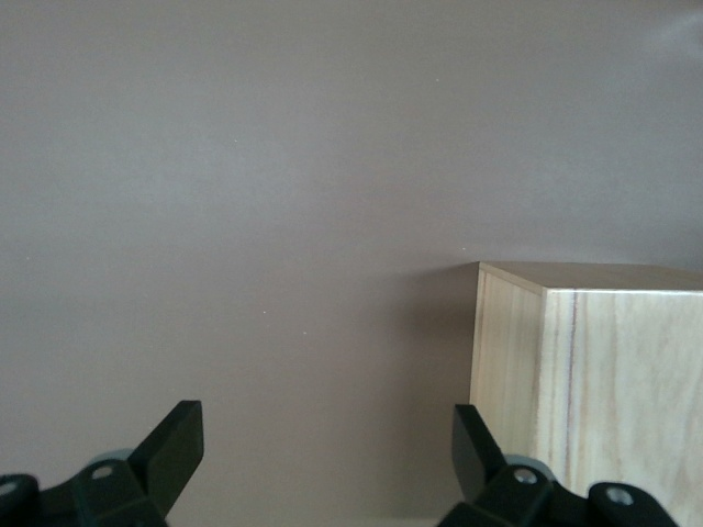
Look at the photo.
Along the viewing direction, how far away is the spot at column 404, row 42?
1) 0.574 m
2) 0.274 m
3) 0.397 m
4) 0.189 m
1
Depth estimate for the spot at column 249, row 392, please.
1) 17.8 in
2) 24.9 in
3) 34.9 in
2
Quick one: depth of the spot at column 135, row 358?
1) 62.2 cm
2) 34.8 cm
1
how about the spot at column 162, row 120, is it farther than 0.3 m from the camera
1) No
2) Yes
2
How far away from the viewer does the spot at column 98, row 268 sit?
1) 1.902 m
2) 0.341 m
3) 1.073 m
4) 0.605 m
4
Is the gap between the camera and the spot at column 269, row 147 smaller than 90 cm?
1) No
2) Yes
2
